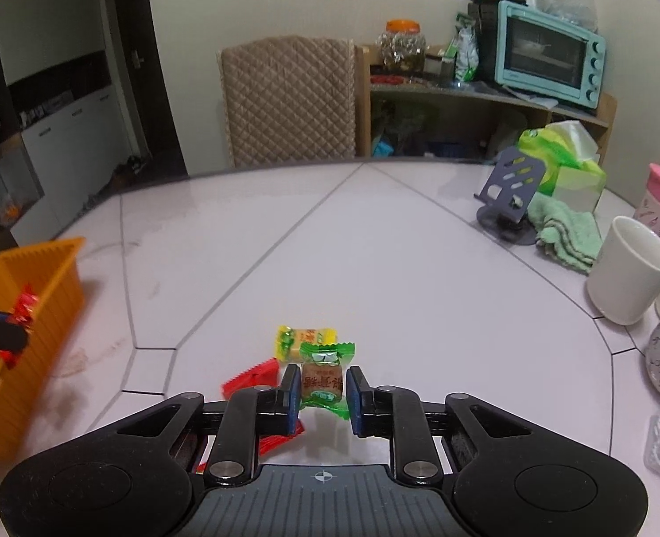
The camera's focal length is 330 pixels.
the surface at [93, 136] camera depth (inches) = 80.4
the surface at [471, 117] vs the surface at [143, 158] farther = surface at [143, 158]
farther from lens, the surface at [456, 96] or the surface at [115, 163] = surface at [115, 163]
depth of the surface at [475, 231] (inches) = 14.4
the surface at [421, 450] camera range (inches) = 2.4
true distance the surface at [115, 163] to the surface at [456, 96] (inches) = 106.9
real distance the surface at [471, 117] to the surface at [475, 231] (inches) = 42.3
